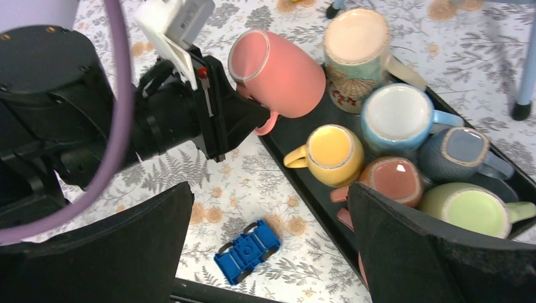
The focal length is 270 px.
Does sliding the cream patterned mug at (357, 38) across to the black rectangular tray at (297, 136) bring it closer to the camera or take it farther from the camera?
farther

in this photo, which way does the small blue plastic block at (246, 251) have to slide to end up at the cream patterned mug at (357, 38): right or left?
right

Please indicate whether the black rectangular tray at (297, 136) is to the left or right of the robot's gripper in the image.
right

